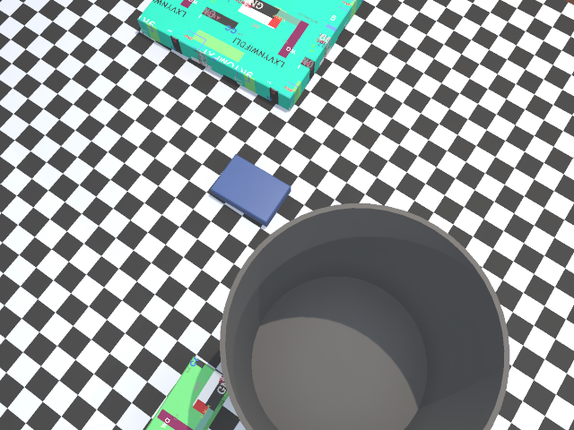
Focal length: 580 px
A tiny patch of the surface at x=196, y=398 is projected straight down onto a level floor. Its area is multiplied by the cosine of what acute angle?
0 deg
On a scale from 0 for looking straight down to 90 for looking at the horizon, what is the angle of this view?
19 deg
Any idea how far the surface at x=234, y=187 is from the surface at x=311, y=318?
11.5cm
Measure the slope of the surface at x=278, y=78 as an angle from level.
0 deg
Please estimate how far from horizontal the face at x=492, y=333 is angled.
89 deg
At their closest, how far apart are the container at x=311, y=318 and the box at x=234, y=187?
4.9cm
